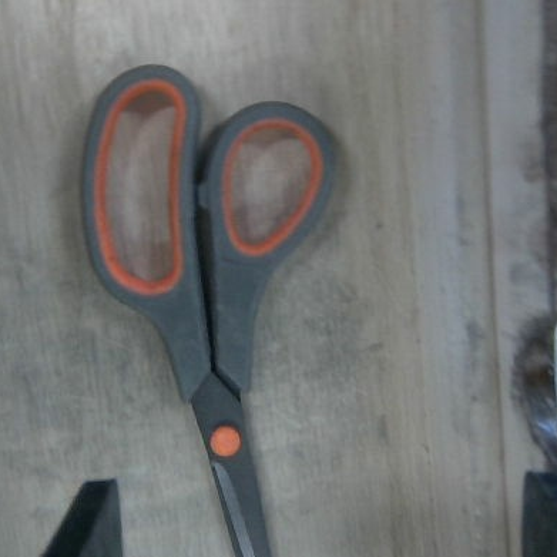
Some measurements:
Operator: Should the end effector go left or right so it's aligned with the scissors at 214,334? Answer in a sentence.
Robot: With respect to the fingers, the scissors at 214,334 are located on the left.
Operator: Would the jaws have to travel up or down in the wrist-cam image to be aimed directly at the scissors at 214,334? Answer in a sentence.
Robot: In the wrist camera frame, the gripper points at the scissors at 214,334 by going up.
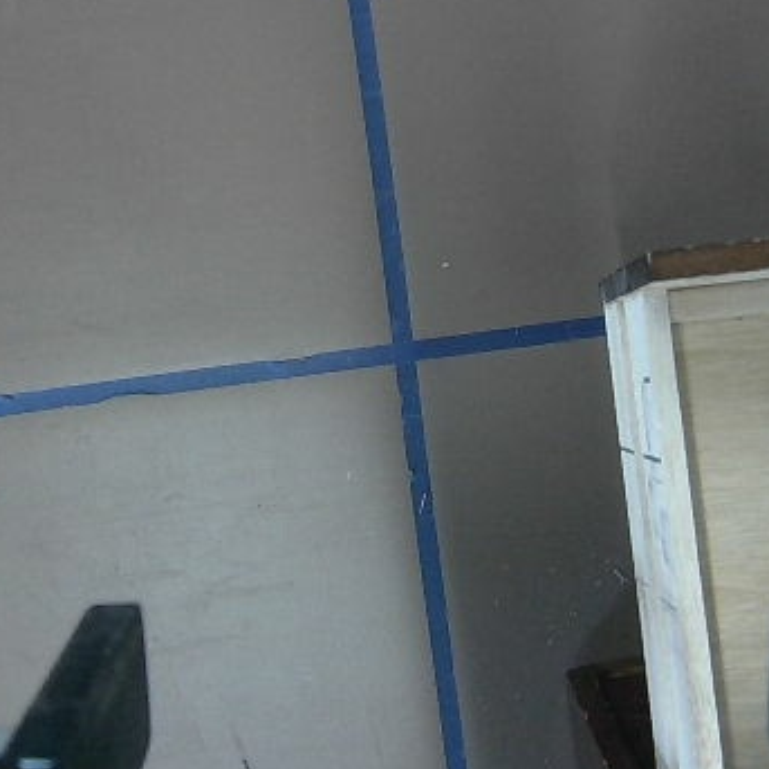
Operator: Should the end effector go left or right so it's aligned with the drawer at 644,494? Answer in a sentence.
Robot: With respect to the fingers, the drawer at 644,494 is located on the right.
